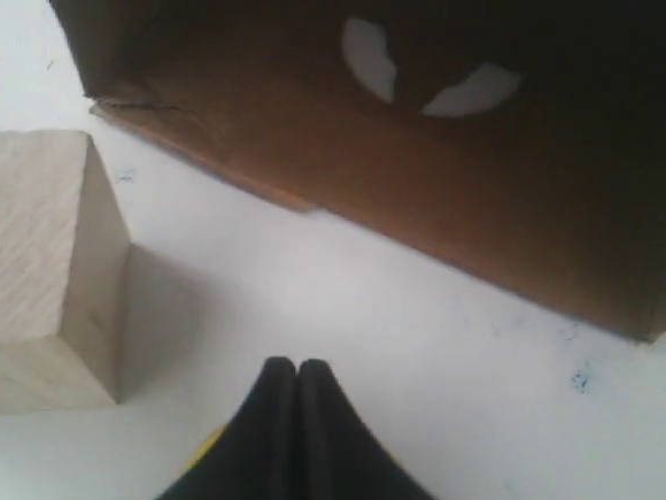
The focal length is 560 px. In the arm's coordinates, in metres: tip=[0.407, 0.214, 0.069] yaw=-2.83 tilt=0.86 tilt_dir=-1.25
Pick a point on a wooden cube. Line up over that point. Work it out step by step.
Wooden cube: pixel (10, 264)
Where the gripper would land: (291, 455)
Error right in the picture ≈ -0.068 m
Error up in the picture ≈ 0.033 m
Picture right, in the arm's axes = (cos(yaw), sin(yaw)) = (cos(-2.83), sin(-2.83)) = (-0.952, -0.307)
Picture up, in the arm's axes = (-sin(yaw), cos(yaw)) = (0.307, -0.952)
Move = error right · picture right + error up · picture up = -0.068 · (-0.952, -0.307) + 0.033 · (0.307, -0.952) = (0.075, -0.011) m
Goal = tip + move = (0.407, 0.214) + (0.075, -0.011) = (0.482, 0.203) m
Distance to move = √(0.075² + (-0.011)²) = 0.076 m
Lined up to begin with (within 0.02 m)? 0.076 ≥ 0.02, so no
